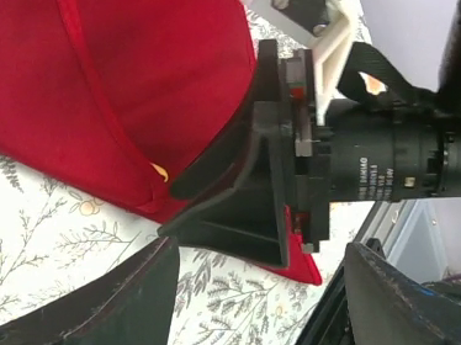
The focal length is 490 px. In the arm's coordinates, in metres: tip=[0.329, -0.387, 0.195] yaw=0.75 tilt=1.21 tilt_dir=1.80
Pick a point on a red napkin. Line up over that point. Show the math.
Red napkin: pixel (64, 27)
Where the gripper would land: (2, 238)
Gap right in the picture ≈ 0.026 m
Gap up in the picture ≈ 0.121 m
Picture right, in the arm's axes = (cos(yaw), sin(yaw)) = (cos(0.75), sin(0.75)) = (0.732, 0.682)
Picture up, in the arm's axes = (-sin(yaw), cos(yaw)) = (-0.682, 0.732)
Move = gap right × picture right + gap up × picture up = 0.026 × (0.732, 0.682) + 0.121 × (-0.682, 0.732) = (-0.063, 0.106) m
Target = tip + move = (0.329, -0.387) + (-0.063, 0.106) = (0.266, -0.281) m
Distance to move = √((-0.063)² + 0.106²) = 0.123 m
Lined up to begin with (within 0.02 m)? 0.123 ≥ 0.02, so no
